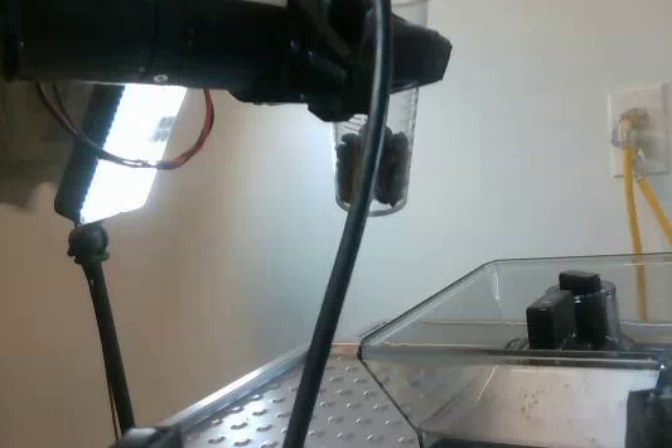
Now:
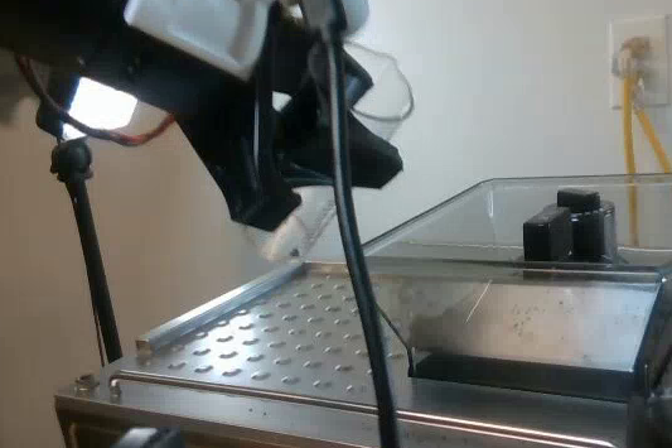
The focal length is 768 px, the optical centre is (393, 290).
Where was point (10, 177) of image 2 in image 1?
[28, 259]
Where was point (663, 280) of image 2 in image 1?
[662, 367]
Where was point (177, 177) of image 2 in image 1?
[190, 254]
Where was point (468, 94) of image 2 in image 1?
[472, 167]
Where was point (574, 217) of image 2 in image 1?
[576, 299]
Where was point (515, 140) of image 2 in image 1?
[520, 211]
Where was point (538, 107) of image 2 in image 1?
[542, 179]
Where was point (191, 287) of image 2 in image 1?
[204, 362]
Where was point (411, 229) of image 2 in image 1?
[418, 314]
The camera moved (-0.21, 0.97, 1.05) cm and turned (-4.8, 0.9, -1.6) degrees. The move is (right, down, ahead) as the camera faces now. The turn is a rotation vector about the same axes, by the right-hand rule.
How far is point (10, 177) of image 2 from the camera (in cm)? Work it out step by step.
In image 1: (28, 259)
Lens distortion: small
With the camera's turn undone = (28, 259) rotated by (4.8, -0.9, 1.6) degrees = (12, 183)
Parallax in y = 183 − 177 = 6 px, too small to triangulate
Depth ≈ 175.2 cm
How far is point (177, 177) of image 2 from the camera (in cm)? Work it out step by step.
In image 1: (190, 254)
Lens distortion: small
With the camera's turn undone = (190, 254) rotated by (4.8, -0.9, 1.6) degrees = (177, 183)
Parallax in y = 183 − 177 = 6 px, too small to triangulate
Depth ≈ 148.4 cm
